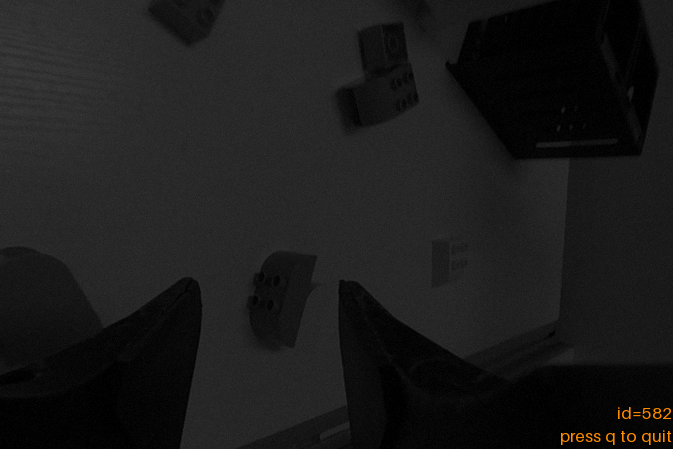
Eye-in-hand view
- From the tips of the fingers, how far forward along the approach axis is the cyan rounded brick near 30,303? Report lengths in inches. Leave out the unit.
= 1.1
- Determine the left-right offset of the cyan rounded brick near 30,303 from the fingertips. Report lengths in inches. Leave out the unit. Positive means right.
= -4.2
